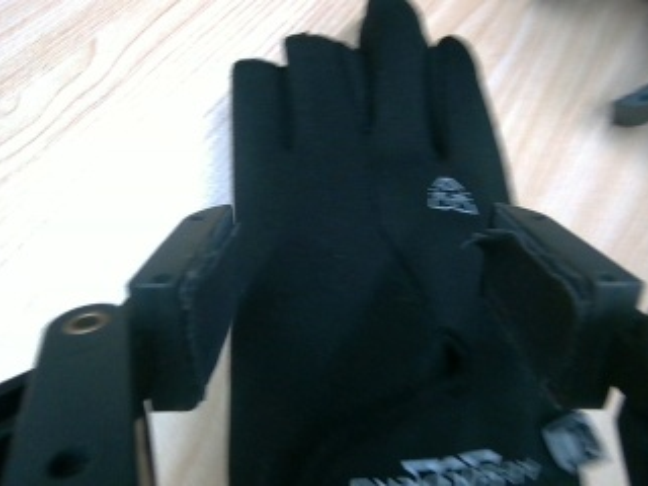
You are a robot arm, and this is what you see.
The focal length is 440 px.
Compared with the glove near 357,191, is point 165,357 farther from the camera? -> nope
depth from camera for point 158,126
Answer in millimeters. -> That's 167mm.
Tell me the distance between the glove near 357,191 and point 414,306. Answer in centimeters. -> Around 4.8cm, point to point.
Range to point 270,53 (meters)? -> 0.188m from the camera.
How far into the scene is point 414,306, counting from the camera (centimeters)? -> I'd say 13.6cm.
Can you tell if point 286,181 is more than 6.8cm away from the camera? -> yep
